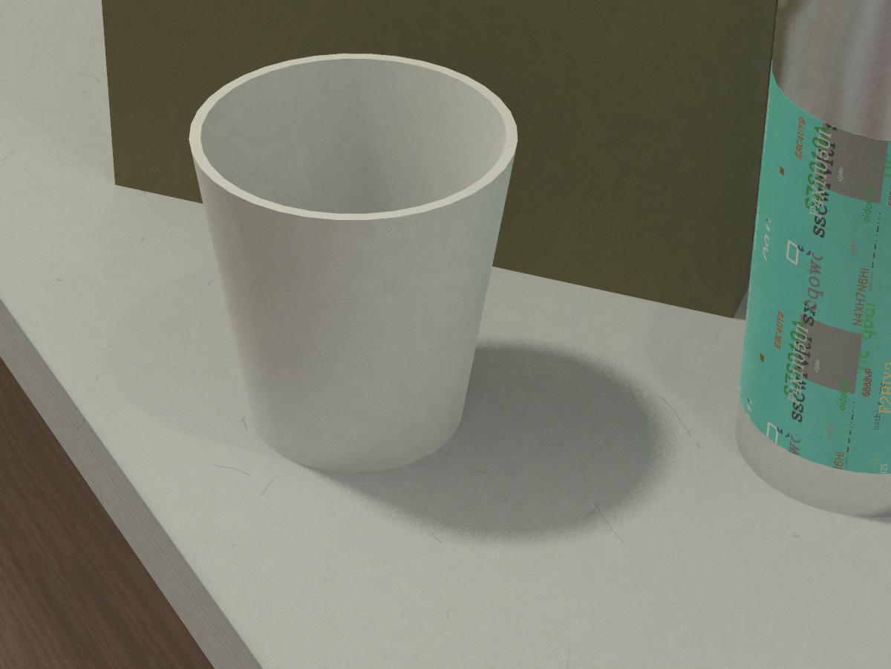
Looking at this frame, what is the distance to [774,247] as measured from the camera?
0.648m

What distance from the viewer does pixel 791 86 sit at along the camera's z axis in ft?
2.038

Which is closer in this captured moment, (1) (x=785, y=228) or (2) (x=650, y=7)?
(1) (x=785, y=228)

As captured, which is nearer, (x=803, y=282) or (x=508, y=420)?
(x=803, y=282)

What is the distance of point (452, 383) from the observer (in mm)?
682

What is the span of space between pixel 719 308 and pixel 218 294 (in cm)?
15.3

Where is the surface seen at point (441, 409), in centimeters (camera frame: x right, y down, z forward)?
(-0.1, 2.1, 68.5)

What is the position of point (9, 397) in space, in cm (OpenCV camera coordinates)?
(-35.0, 5.0, 198.7)

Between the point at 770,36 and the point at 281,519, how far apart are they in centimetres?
19.7

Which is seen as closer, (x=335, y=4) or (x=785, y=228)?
(x=785, y=228)

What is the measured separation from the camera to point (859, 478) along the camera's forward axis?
666 mm

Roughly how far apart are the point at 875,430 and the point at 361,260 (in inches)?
5.68

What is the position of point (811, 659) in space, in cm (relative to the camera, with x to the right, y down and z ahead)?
(9.3, 8.2, 62.6)

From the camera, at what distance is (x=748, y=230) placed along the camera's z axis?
0.744 meters

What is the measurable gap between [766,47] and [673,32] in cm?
2.7

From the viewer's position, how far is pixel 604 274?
759 millimetres

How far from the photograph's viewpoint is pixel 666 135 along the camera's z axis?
72.4 centimetres

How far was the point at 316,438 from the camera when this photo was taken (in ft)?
2.229

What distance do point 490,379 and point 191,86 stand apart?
0.460ft

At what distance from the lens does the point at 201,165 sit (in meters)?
0.644

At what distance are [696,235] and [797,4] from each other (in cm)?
13.6
